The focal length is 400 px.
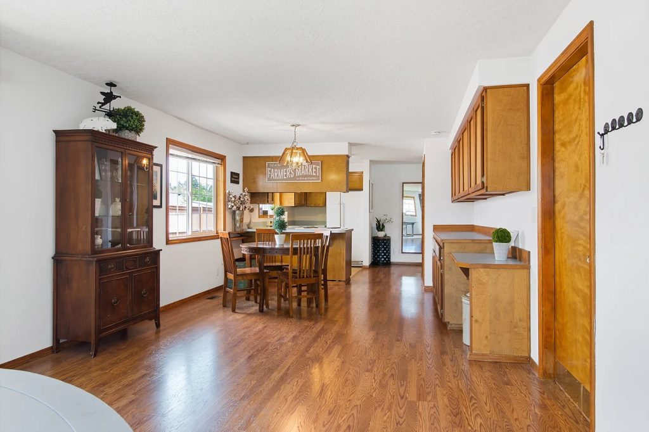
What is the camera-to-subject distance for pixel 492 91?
10.8ft

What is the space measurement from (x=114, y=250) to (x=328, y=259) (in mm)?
4026

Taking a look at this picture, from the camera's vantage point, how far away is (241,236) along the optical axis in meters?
5.46

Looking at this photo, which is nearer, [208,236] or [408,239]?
[208,236]

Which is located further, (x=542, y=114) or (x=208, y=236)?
(x=208, y=236)

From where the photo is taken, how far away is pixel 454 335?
158 inches

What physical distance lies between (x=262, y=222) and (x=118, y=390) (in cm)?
505

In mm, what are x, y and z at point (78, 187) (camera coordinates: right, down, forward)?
(-2139, -246, 3508)

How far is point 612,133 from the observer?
1.91 metres

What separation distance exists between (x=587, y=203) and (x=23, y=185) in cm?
415

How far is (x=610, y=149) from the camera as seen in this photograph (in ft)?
6.32

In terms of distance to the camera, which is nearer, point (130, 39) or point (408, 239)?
point (130, 39)

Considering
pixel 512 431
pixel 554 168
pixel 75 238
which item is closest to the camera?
pixel 512 431

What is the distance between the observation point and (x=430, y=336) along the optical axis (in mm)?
3947

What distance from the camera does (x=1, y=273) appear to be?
10.3 feet

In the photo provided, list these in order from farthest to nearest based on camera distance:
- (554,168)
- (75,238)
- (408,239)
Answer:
1. (408,239)
2. (75,238)
3. (554,168)

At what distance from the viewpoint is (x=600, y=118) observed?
2.02 m

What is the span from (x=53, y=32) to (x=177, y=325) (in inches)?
115

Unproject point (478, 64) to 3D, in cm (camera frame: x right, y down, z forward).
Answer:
(128, -127, 336)

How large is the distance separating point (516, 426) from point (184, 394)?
2033 mm

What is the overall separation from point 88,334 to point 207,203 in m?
3.10

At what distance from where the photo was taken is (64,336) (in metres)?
3.52

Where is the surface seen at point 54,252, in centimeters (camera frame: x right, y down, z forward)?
(-239, 32, 357)
